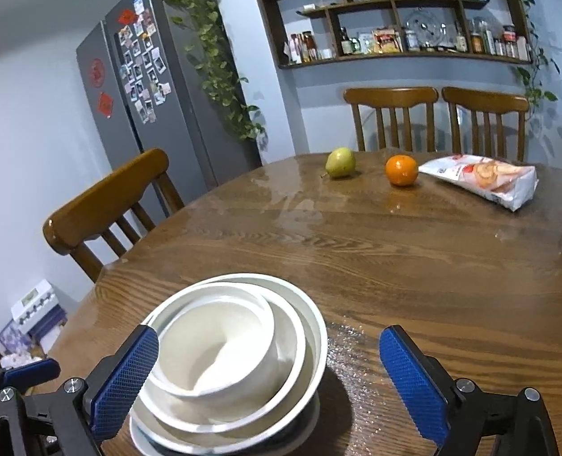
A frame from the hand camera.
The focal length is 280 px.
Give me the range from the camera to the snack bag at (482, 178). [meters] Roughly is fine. Close to 0.34 metres.
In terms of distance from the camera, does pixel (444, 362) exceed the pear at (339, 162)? No
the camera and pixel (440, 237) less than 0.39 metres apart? Yes
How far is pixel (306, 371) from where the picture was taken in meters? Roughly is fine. Pixel (306, 371) sits about 0.13 metres away.
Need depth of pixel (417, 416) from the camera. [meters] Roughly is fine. Its depth is about 0.07 metres.
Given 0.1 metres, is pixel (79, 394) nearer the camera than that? Yes
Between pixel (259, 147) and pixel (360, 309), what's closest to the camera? Pixel (360, 309) is the nearer one.
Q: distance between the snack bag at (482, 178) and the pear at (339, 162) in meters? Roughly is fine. Somewhere around 0.27 metres.
